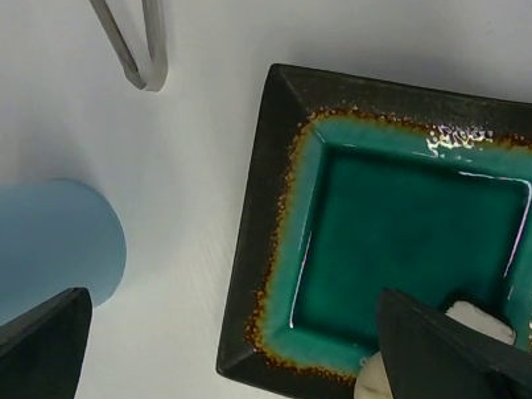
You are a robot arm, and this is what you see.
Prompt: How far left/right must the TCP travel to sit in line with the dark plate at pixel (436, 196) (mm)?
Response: Close to 120 millimeters to the right.

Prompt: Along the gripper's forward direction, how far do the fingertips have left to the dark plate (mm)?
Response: Roughly 133 millimeters ahead of the tips.

